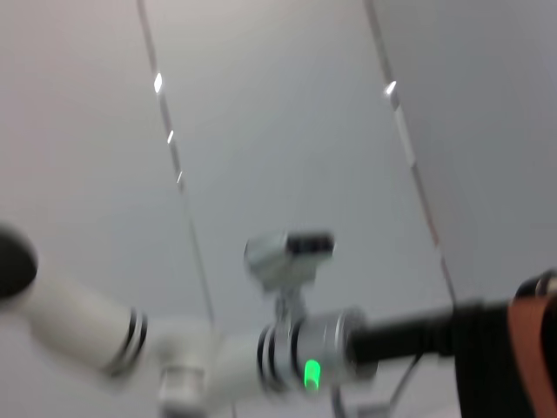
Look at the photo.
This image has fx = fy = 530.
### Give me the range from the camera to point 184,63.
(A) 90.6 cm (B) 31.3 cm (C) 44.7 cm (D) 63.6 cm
A

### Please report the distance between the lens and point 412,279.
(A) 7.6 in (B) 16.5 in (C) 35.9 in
C

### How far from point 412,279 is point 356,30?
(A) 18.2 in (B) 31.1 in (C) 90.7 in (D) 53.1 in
A

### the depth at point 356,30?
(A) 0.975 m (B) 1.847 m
A

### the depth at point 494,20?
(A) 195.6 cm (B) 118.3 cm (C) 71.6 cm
C

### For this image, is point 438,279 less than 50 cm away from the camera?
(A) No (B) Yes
A

